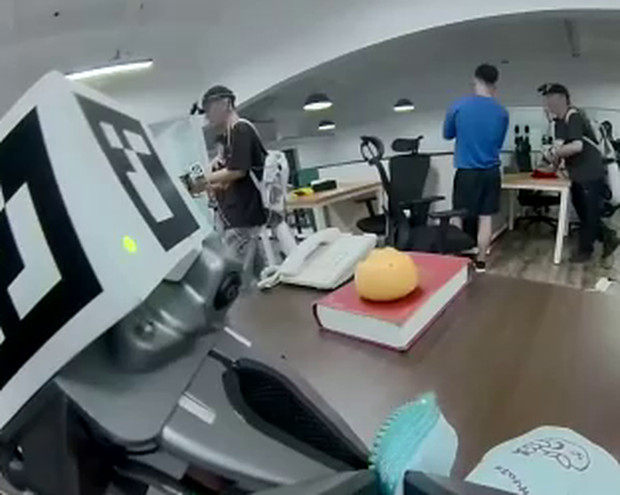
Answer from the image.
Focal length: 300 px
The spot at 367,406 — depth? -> about 11.6 in
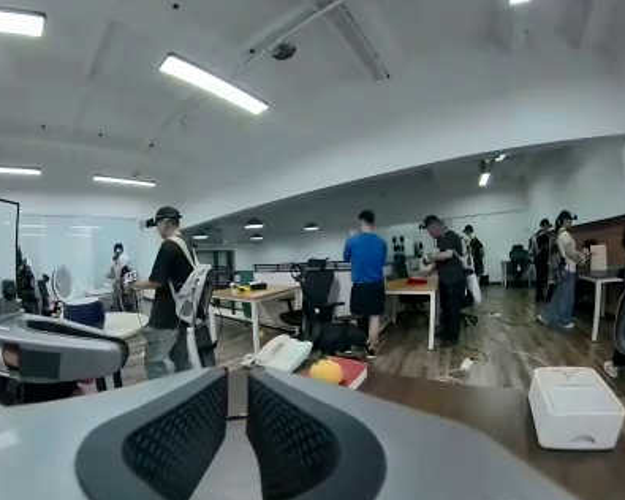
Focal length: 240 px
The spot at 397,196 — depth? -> about 231.1 in
